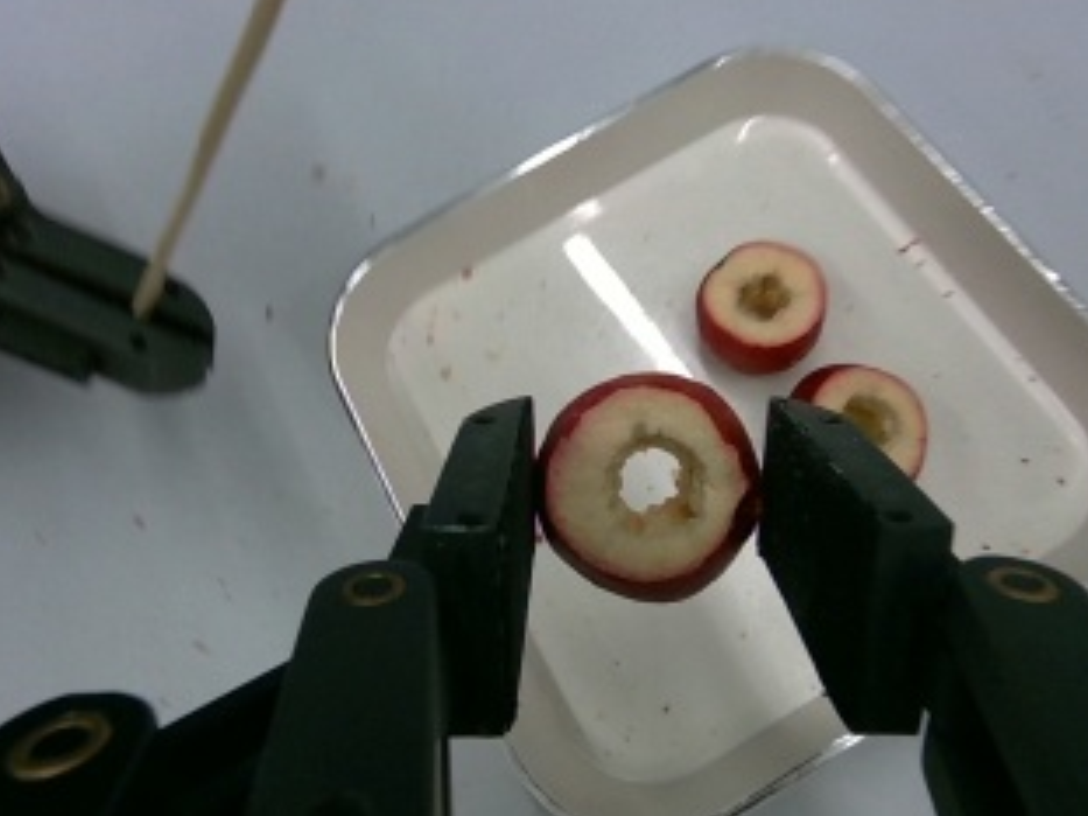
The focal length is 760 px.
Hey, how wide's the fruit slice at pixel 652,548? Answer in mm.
24mm

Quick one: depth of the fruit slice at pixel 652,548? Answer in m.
0.083m

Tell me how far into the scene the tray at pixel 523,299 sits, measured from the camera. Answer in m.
0.200m

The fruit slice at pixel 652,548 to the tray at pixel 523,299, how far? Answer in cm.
12.7cm

